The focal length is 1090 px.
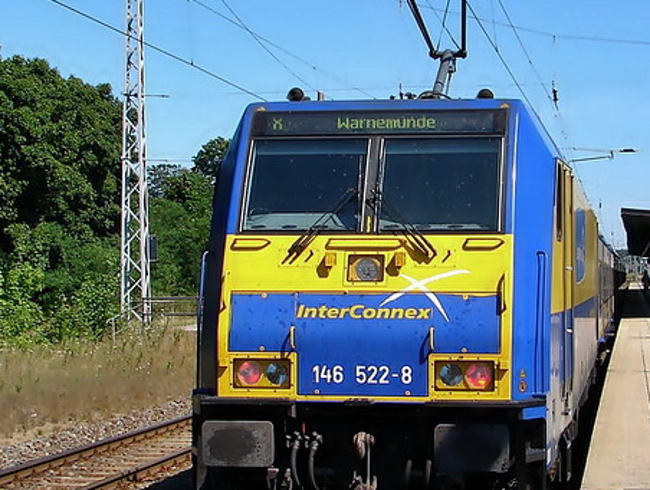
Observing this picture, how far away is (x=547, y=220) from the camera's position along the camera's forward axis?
775 centimetres

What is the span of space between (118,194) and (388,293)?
33.0 m

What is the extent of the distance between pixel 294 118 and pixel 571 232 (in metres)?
2.80

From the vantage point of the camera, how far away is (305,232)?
7643 millimetres

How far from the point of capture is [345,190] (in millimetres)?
7766

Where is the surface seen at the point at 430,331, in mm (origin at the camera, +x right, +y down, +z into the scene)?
(689, 562, 7094)

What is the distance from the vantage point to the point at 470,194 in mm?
7543

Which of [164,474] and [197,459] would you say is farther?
[164,474]

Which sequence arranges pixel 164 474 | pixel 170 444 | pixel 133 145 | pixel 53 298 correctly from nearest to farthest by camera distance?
pixel 164 474, pixel 170 444, pixel 133 145, pixel 53 298

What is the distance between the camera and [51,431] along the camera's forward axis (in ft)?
50.4

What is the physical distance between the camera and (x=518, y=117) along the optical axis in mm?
7694

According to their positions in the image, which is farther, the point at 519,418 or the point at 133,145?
the point at 133,145

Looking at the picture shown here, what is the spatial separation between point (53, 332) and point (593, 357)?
1577 centimetres

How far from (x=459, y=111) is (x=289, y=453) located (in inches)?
105

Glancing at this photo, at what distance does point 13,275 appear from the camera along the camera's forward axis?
25.2 meters

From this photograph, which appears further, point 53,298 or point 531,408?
point 53,298

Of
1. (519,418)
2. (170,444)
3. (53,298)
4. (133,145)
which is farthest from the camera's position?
(53,298)

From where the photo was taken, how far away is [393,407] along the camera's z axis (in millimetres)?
7112

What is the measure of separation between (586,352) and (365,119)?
4852 millimetres

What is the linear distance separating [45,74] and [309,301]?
104 ft

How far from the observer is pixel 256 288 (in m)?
7.48

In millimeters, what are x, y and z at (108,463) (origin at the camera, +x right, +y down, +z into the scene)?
(-2467, 2502, 12707)

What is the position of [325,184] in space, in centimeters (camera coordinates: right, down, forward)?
(1, -43, 783)
